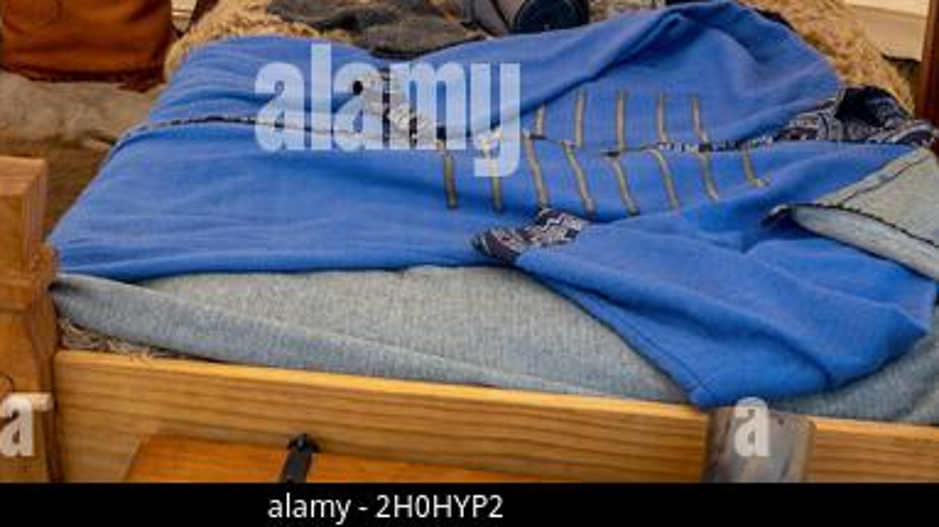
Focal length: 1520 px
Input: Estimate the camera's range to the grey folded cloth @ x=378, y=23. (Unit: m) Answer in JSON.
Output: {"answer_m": 2.684}
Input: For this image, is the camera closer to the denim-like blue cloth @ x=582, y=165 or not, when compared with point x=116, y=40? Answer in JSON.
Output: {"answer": true}
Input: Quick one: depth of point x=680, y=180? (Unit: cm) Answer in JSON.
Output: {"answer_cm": 220.8}
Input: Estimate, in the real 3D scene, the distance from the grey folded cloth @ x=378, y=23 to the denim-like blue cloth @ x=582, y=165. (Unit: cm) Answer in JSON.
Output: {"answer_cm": 59.3}
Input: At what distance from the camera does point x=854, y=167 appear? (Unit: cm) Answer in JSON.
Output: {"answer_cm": 217.1}
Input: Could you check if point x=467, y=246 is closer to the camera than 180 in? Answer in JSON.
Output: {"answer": true}
